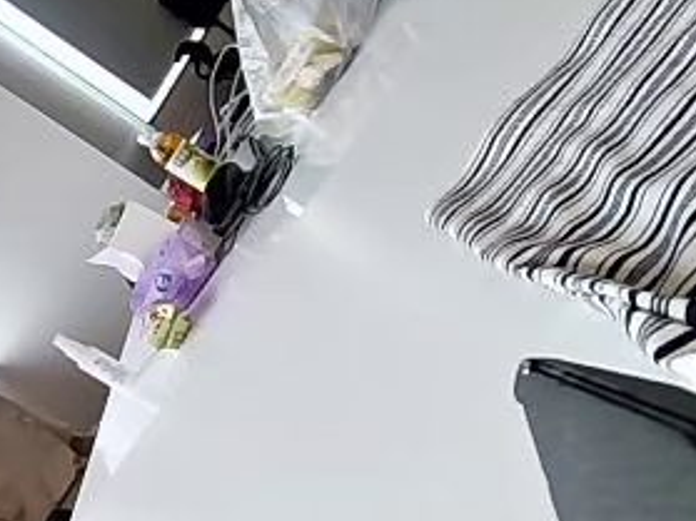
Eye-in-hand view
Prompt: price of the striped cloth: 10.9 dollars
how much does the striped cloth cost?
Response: the striped cloth costs 10.9 dollars.

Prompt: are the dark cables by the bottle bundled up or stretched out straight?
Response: they're bundled up in loops.

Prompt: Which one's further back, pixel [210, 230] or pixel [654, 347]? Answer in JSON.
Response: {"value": "pixel [210, 230]"}

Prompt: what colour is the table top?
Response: the table top is white.

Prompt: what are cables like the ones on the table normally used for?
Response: they're normally used to carry power or data between devices.

